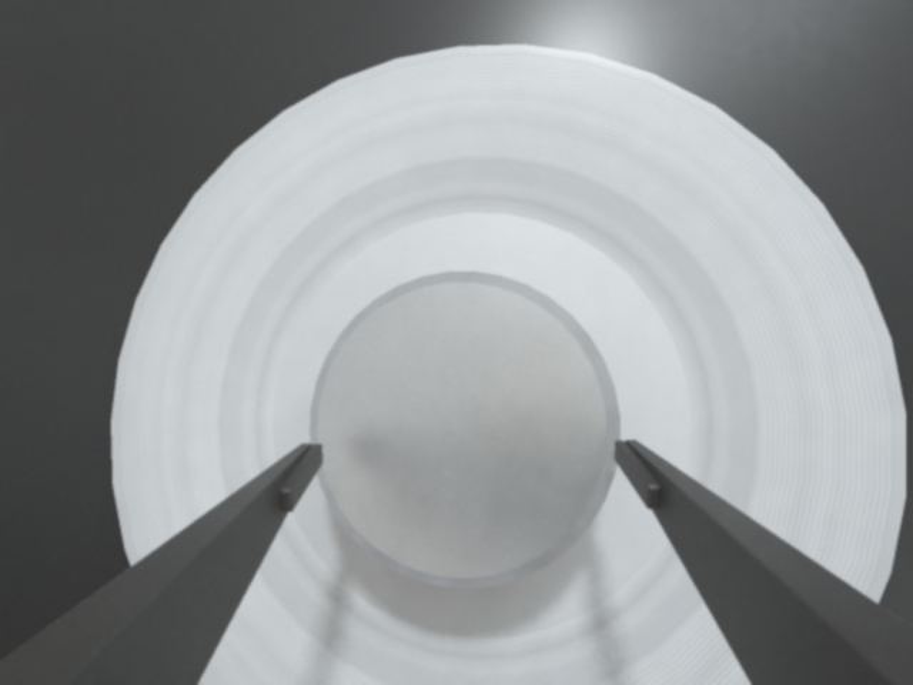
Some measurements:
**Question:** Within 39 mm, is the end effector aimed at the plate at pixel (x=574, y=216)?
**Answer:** No.

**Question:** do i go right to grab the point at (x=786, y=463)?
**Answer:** Yes.

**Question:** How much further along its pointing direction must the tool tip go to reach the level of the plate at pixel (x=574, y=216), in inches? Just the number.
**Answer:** 2.3

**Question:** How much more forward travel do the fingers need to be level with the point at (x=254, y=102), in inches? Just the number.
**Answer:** 3.7

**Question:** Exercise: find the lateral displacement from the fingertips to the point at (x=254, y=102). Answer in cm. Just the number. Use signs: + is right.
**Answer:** -8.1

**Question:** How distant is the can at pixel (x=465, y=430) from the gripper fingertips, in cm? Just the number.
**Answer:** 1.2

